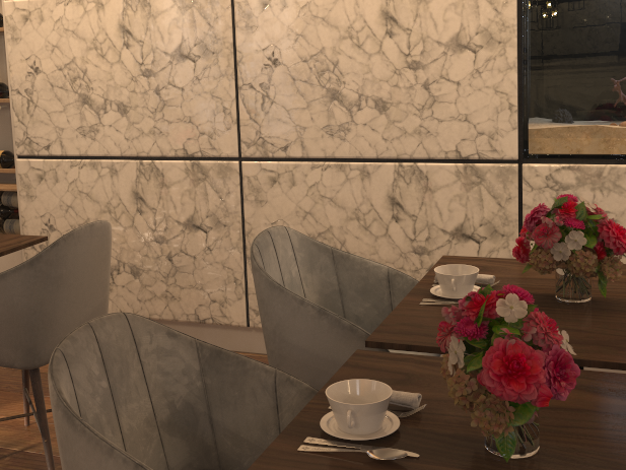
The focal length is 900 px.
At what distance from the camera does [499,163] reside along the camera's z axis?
3673 millimetres

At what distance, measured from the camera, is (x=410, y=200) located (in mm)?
3830

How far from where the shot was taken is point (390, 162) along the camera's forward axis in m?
3.83

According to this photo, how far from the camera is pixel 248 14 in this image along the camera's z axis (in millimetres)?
3905

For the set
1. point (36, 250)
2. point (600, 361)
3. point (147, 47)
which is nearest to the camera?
point (600, 361)

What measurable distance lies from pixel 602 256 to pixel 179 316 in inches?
96.3

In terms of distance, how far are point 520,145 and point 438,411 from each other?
2.09 meters

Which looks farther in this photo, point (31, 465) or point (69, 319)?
point (31, 465)

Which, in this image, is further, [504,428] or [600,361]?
[600,361]

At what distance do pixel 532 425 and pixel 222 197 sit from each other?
108 inches

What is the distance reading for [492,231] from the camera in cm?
374

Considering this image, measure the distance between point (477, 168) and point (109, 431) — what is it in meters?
2.23

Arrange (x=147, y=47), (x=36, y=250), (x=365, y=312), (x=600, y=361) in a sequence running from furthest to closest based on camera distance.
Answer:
(x=36, y=250) > (x=147, y=47) > (x=365, y=312) > (x=600, y=361)

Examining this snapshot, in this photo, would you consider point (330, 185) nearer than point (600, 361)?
No

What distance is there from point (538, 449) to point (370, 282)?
1.39 metres

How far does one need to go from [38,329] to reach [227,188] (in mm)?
1424

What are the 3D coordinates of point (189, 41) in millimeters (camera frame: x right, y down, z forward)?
(-565, -883, 4030)

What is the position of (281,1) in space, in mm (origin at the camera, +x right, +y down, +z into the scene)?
(-136, -1014, 3839)

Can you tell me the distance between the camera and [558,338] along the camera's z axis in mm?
1503

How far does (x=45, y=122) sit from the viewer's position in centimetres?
439

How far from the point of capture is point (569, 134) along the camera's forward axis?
357 centimetres

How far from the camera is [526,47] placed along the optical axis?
3551mm

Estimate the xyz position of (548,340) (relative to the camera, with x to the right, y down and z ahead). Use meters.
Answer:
(0.38, 0.17, 1.49)
